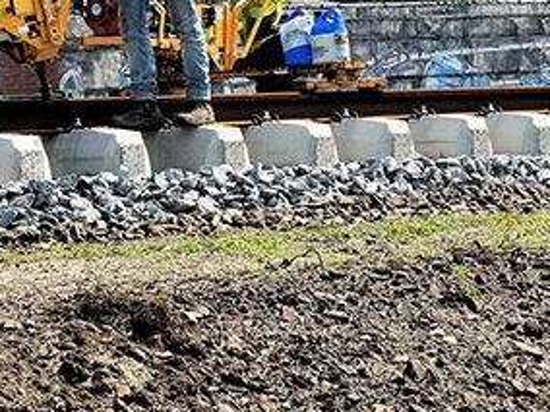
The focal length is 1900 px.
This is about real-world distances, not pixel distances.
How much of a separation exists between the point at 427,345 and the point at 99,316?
1.25 meters

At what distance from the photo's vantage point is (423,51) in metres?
30.7

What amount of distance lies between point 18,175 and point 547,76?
19.6 m

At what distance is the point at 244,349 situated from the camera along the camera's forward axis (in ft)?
21.9

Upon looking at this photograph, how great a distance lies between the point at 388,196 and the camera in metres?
11.3

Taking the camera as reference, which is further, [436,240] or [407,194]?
[407,194]

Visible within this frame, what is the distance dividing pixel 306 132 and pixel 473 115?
233cm

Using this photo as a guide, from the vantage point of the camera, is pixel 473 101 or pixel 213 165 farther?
pixel 473 101

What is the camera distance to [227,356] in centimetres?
657

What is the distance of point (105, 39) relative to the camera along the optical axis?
45.0ft

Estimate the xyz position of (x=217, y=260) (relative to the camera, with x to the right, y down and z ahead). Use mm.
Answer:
(-253, 240, 8394)

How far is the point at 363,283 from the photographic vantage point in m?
7.54

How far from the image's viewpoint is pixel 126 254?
877 centimetres

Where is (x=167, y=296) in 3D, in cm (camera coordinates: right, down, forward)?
(-39, 33, 696)

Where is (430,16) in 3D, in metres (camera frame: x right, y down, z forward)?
(2.52, -3.07, 30.64)

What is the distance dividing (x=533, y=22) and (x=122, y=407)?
26394 mm

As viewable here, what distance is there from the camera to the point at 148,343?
6540mm

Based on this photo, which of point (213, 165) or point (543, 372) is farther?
point (213, 165)

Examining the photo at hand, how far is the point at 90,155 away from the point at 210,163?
88cm

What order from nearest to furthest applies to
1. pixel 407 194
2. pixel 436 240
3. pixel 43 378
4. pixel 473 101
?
pixel 43 378 < pixel 436 240 < pixel 407 194 < pixel 473 101

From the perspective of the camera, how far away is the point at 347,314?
7.16 meters

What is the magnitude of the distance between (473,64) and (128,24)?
19.2 m

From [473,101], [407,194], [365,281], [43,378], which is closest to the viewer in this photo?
[43,378]
